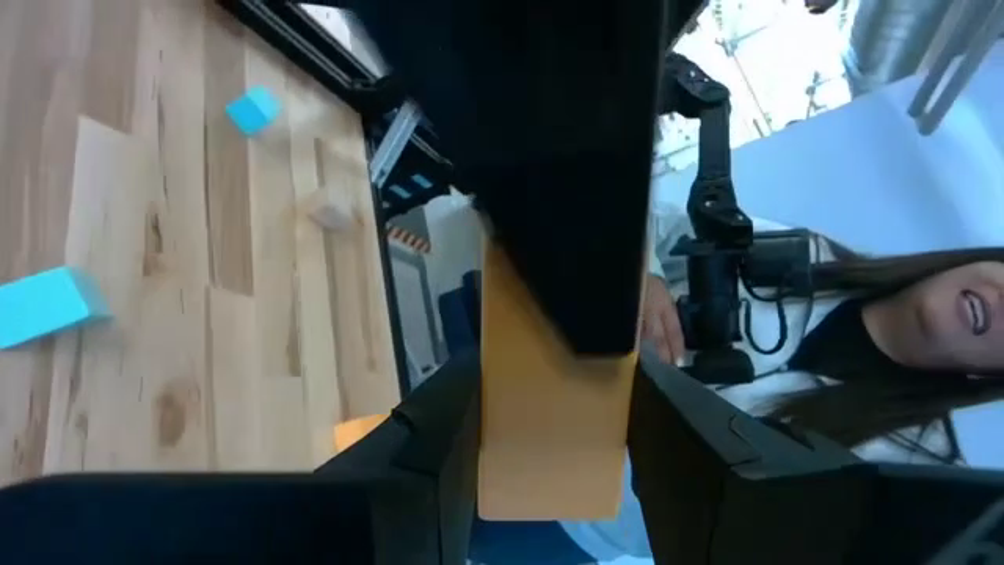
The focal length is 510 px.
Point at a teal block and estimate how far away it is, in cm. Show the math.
Pixel: (50, 300)
Edge pixels: (38, 273), (55, 330)
Apparent size = √((55 − 38)² + (330 − 273)²) = 59 px
Physical size ≈ 3.1 cm
Depth = focal length × physical size / apparent size = 510 × 3.1 / 59 = 26.8 cm
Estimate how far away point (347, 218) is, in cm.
55.4
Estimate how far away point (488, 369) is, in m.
0.093
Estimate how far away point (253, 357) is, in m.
0.392
